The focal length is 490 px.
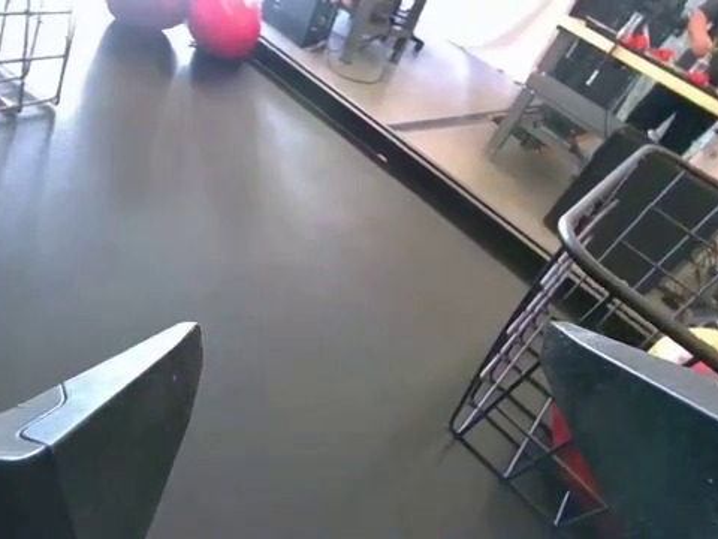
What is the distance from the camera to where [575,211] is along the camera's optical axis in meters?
0.174

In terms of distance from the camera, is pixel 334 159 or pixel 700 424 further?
pixel 334 159

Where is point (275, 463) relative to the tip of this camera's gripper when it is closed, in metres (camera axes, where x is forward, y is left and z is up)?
(0.086, 0.040, -0.061)

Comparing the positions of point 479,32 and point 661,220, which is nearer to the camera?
point 661,220

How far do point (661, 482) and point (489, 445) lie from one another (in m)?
0.180

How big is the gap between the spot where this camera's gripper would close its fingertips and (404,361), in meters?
0.161

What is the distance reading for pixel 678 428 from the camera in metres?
0.073

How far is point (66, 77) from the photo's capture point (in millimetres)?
335

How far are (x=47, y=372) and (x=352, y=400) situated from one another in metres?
0.130

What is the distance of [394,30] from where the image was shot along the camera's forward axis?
349.2 cm

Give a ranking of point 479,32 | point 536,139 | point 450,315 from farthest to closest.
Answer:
point 479,32
point 536,139
point 450,315

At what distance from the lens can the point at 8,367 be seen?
0.178 m

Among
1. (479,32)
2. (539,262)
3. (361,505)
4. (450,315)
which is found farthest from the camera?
(479,32)

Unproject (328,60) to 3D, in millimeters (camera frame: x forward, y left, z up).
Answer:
(3137, 203, 1354)

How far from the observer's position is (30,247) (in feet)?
0.724

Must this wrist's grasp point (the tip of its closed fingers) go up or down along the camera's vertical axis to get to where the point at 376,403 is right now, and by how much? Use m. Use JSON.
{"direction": "down", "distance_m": 0.048}

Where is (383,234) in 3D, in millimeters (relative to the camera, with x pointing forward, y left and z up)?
(349, -17, 25)

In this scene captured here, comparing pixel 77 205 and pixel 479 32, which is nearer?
pixel 77 205

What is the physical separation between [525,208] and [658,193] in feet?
7.961

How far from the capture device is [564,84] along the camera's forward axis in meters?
2.759

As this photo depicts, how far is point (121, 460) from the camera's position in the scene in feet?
0.240

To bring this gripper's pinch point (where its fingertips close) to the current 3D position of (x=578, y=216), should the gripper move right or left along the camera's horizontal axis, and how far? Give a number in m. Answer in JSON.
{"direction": "right", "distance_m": 0.071}

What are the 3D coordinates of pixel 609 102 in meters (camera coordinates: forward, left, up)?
(2.734, -1.386, 0.925)

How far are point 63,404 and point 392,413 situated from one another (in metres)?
0.188

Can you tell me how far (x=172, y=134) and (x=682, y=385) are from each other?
0.336 meters

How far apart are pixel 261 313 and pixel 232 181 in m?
0.114

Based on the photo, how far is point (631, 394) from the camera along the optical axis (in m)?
0.082
